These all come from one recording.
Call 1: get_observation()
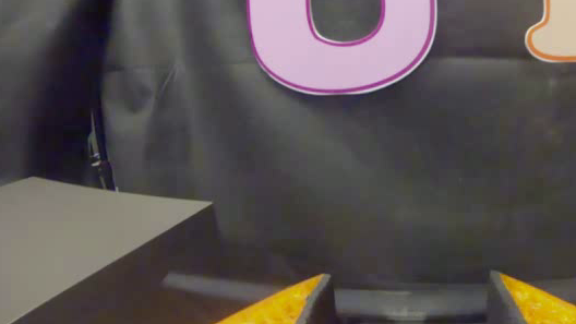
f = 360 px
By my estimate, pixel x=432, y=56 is 15 inches from the camera.
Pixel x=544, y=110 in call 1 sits 13 inches from the camera.
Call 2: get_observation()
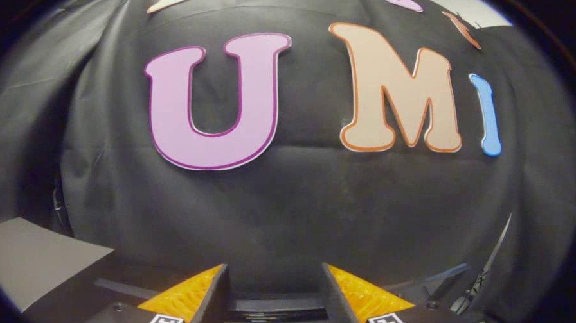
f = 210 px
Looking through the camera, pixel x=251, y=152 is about 14 inches away.
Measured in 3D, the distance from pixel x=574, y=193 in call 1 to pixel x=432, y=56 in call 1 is 11 inches.
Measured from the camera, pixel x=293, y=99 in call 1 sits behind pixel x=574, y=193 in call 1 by 6 inches.
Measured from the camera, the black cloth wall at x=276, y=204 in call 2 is 15 inches away.
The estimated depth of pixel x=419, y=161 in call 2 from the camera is 14 inches.
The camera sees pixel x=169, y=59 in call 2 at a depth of 13 inches.
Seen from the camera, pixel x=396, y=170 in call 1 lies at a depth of 18 inches.
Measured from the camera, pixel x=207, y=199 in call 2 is 15 inches away.
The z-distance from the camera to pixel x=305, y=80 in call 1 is 18 inches.
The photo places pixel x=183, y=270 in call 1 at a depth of 10 inches.
